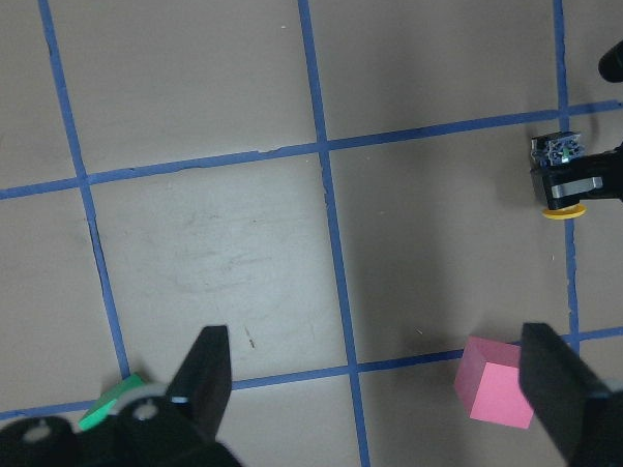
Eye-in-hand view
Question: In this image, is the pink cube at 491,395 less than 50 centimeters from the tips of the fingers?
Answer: yes

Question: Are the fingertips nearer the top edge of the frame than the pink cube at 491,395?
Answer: yes

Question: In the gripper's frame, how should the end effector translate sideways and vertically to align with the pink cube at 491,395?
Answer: 12.7 centimeters right, then 19.1 centimeters down

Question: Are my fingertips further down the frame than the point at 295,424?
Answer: no

